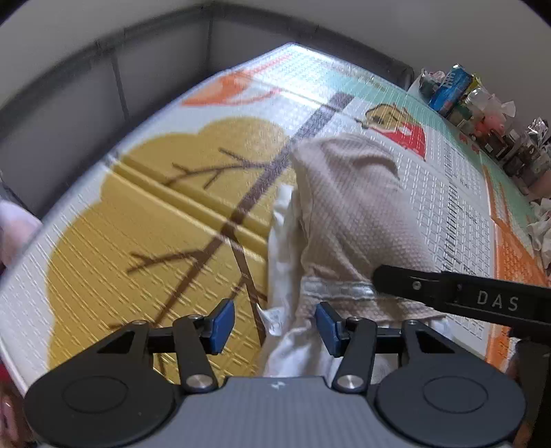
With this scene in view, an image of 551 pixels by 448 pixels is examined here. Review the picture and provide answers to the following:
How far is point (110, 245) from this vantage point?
0.227 metres

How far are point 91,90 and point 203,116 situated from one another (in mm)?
995

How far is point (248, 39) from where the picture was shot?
119.2 centimetres

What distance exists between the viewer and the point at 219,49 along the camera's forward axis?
51.74 inches

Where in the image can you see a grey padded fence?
(62, 103)

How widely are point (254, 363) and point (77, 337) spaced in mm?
170

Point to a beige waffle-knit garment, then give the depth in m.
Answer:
(355, 210), 0.183 m

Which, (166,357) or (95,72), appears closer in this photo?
(166,357)

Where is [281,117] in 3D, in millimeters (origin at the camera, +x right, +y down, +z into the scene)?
(7, -187, 355)

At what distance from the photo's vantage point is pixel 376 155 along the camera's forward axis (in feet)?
0.664

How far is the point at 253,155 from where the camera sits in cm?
30.7

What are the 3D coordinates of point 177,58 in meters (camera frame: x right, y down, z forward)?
(-0.592, -1.092, 1.155)

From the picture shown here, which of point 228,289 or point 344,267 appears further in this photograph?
point 228,289

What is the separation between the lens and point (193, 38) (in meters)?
1.133

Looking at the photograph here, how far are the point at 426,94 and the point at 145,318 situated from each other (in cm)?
80.6

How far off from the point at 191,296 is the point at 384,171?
19.9cm

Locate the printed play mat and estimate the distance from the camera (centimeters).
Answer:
[155,221], 24.8 centimeters

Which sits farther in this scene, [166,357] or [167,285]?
[167,285]

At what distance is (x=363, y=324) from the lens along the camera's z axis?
92 millimetres

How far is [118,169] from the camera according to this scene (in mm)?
280
